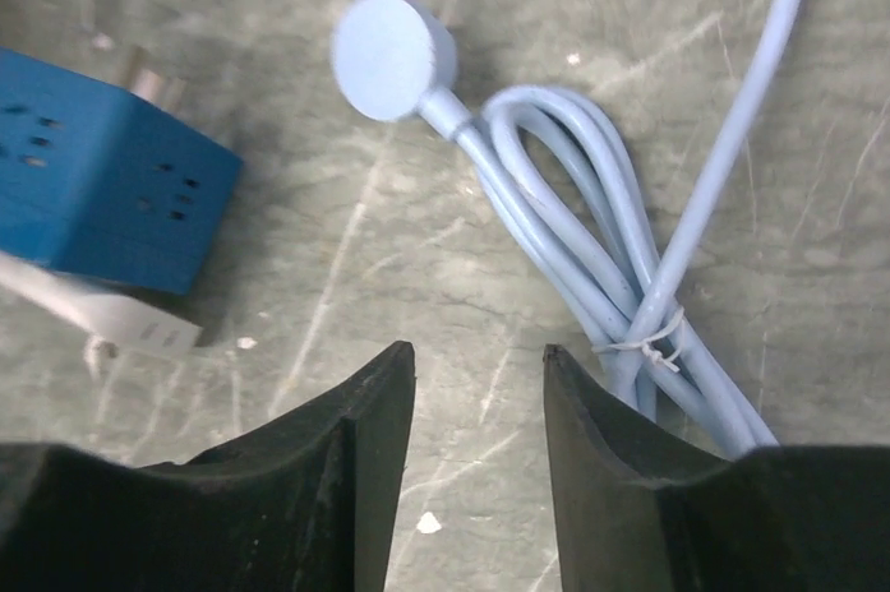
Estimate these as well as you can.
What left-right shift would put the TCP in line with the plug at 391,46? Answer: Roughly 2.6 cm to the left for the plug at 391,46.
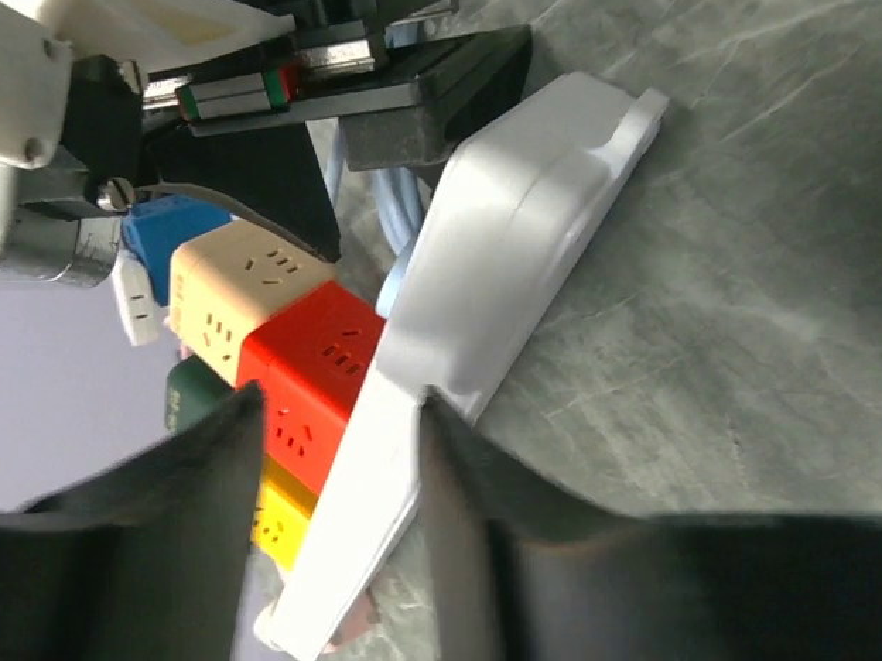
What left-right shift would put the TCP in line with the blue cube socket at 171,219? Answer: Roughly 11.9 cm to the left for the blue cube socket at 171,219.
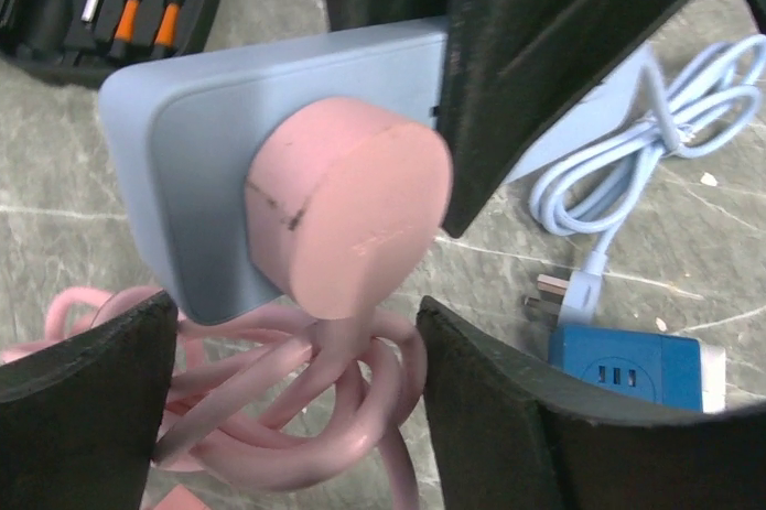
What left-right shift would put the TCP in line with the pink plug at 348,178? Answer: Roughly 1.1 cm to the right for the pink plug at 348,178.
